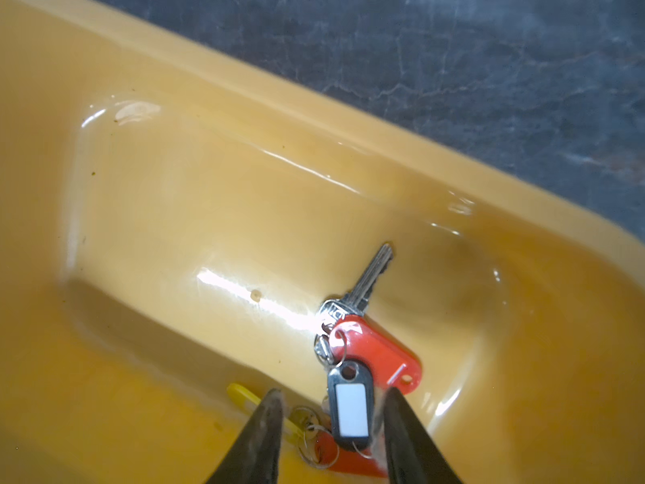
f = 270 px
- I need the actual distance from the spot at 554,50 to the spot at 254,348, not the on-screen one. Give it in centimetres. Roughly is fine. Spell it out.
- eighteen centimetres
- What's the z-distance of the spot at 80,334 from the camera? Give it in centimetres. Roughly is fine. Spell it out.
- sixteen centimetres
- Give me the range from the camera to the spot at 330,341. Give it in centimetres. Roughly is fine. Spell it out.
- thirteen centimetres
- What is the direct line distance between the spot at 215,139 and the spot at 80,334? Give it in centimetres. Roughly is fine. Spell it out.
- thirteen centimetres
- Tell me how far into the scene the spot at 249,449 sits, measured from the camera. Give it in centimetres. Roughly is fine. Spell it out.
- seven centimetres
